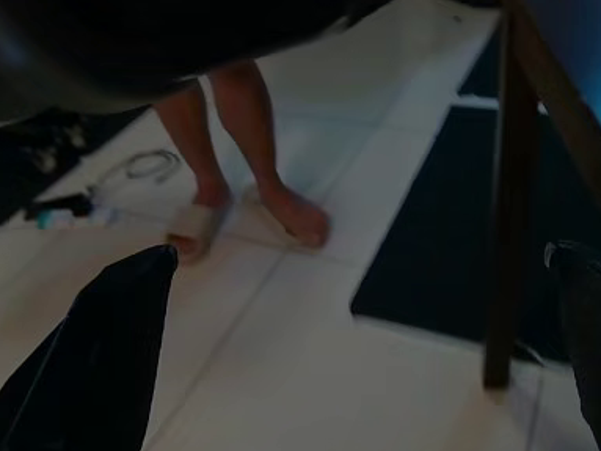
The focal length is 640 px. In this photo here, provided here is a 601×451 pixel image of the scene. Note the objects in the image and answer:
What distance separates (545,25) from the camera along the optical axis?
1.742 feet

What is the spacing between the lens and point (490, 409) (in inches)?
39.67

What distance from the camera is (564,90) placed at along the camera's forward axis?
0.46m

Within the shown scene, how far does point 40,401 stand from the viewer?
73 millimetres

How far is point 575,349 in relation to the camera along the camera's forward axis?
100 mm

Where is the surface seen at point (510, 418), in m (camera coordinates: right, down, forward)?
(0.324, 0.295, 0.989)

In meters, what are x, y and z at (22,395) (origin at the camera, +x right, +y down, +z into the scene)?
(-0.032, 0.019, 0.074)

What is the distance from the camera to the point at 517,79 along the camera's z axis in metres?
0.69

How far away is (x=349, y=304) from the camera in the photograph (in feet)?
4.15

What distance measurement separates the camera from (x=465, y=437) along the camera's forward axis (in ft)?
3.20

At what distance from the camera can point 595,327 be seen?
0.302 ft
